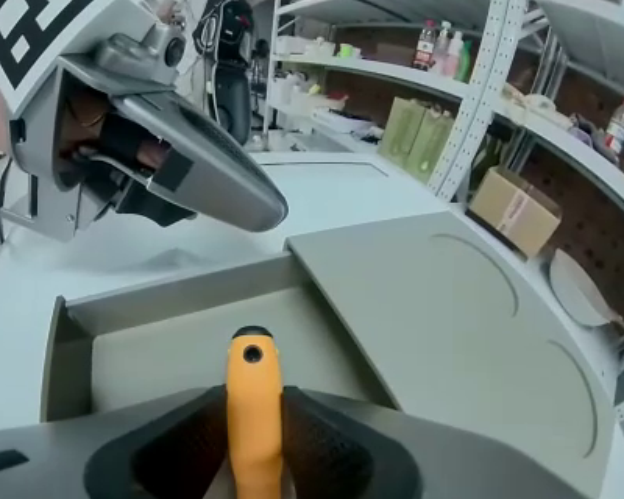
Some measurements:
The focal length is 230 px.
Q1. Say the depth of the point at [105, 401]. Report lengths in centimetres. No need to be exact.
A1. 7 centimetres.

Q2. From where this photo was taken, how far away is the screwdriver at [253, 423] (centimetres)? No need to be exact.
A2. 8 centimetres.

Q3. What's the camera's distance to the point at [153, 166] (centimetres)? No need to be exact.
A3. 10 centimetres.

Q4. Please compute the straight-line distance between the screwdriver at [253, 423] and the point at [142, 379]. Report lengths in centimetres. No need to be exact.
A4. 6 centimetres.

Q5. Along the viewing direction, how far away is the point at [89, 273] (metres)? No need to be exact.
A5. 0.13 metres.

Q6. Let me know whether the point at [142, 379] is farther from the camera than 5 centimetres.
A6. Yes.

